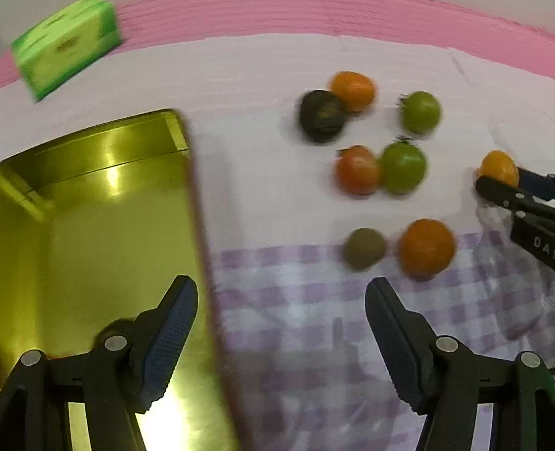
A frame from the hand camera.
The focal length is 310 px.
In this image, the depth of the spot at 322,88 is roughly 26 cm.
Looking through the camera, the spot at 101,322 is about 18 cm away.
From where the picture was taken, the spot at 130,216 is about 21 cm away.
